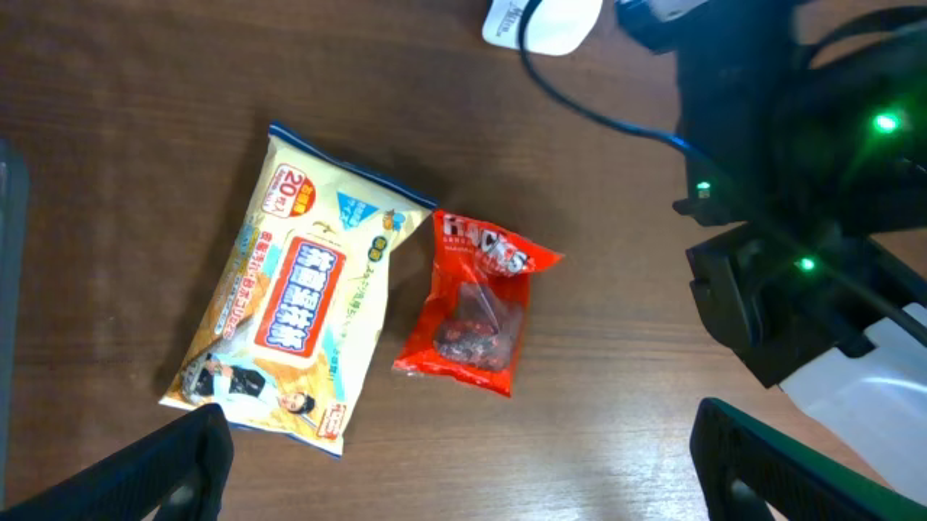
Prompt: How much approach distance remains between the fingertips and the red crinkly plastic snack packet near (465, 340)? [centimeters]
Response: 22.7 centimeters.

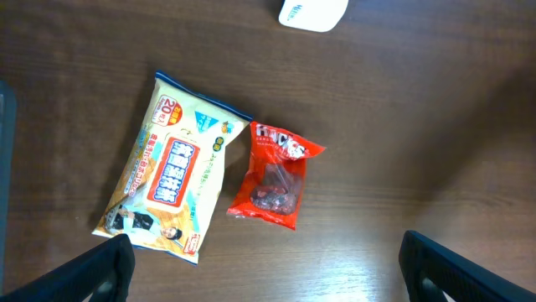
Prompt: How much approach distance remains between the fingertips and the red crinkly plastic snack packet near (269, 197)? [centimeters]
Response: 22.7 centimeters.

